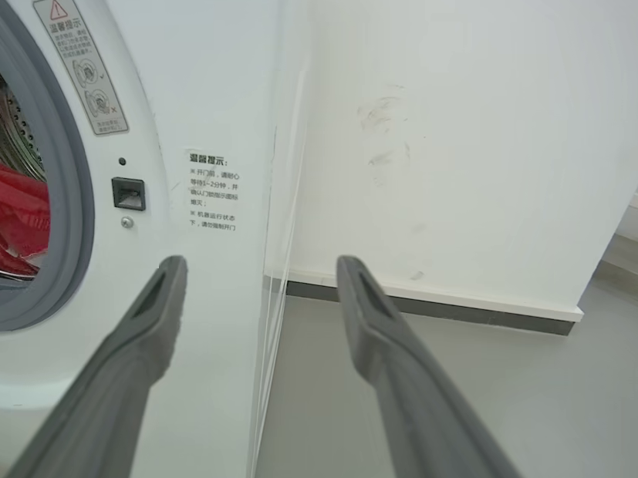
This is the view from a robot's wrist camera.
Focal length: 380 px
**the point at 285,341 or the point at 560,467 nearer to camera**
It's the point at 560,467.

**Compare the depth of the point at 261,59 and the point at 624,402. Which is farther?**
The point at 624,402 is further away.

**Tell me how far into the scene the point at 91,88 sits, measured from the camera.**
About 21.5 centimetres from the camera.

